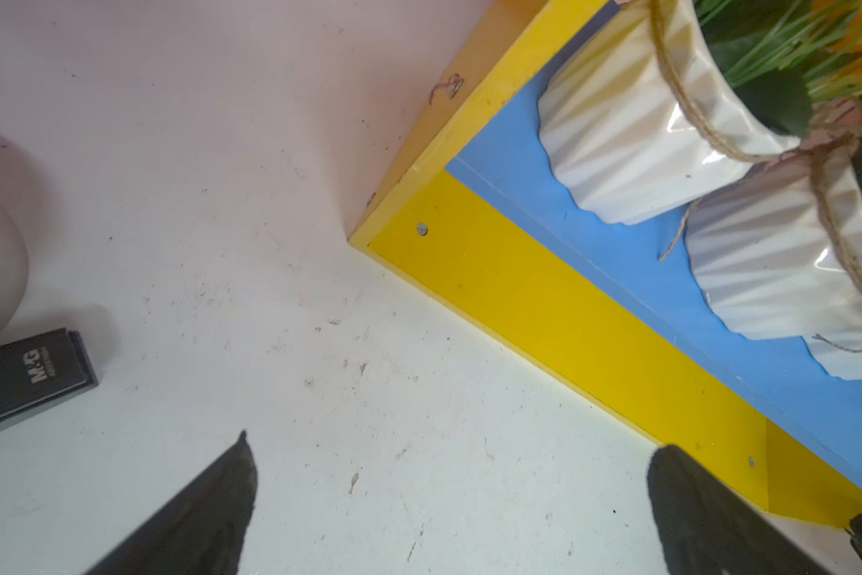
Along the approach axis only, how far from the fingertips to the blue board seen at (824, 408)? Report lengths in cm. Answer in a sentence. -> For the fingertips to be even with the blue board seen at (824, 408), the arm must advance 13.2 centimetres.
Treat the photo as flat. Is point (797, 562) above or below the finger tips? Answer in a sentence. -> In the photo, point (797, 562) is below the finger tips.
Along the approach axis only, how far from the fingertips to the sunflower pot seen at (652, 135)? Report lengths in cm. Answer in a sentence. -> For the fingertips to be even with the sunflower pot seen at (652, 135), the arm must advance 9.9 centimetres.
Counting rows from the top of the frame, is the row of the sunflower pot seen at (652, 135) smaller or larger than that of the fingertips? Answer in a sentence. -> The row number is smaller for the sunflower pot seen at (652, 135).
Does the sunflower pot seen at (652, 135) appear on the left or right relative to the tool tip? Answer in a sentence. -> For alignment with the sunflower pot seen at (652, 135), the direction of travel is right.
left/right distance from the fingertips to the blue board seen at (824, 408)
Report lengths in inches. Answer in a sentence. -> The lateral move that lines the hand up with the blue board seen at (824, 408) is 10.0 inches to the right.
